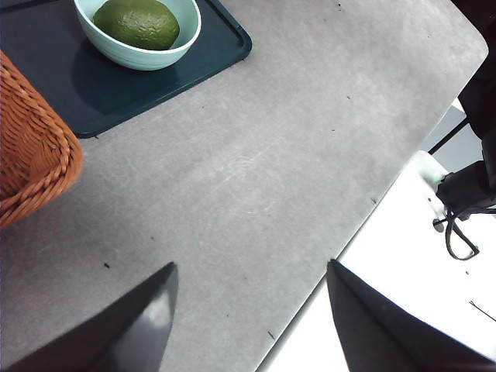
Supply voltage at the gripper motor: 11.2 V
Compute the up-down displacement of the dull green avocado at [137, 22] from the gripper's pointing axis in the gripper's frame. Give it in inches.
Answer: up by 4.0 inches
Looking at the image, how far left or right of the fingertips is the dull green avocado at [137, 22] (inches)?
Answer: left by 4.5 inches
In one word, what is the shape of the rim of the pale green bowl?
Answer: Round
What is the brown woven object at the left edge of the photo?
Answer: A wicker basket
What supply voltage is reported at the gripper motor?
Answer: 11.2 V
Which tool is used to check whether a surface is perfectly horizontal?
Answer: A spirit level
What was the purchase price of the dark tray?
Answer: Cannot be determined from the photo
